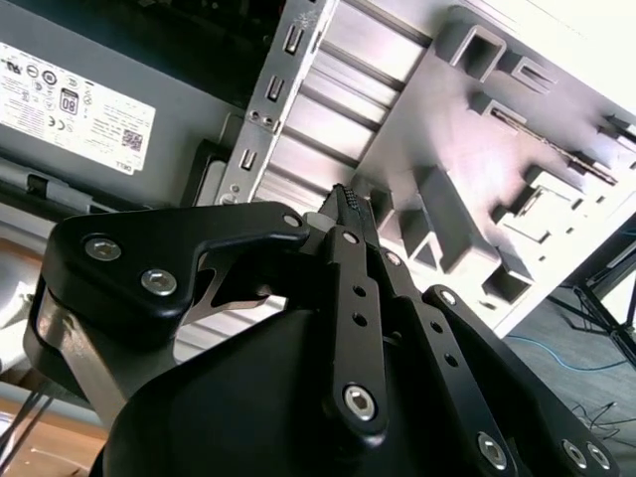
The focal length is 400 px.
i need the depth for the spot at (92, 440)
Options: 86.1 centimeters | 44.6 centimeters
86.1 centimeters
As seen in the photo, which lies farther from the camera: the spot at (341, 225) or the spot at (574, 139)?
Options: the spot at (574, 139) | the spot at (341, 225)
the spot at (574, 139)
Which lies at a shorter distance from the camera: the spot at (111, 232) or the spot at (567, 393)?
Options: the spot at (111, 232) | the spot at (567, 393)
the spot at (111, 232)
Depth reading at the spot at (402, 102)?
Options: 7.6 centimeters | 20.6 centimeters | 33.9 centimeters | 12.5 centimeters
33.9 centimeters
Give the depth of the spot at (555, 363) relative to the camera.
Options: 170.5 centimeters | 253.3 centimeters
170.5 centimeters
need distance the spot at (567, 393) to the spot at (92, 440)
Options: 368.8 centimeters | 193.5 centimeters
193.5 centimeters
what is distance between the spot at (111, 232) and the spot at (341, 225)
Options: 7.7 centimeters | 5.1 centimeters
7.7 centimeters
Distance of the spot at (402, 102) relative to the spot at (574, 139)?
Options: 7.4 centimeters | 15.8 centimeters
15.8 centimeters
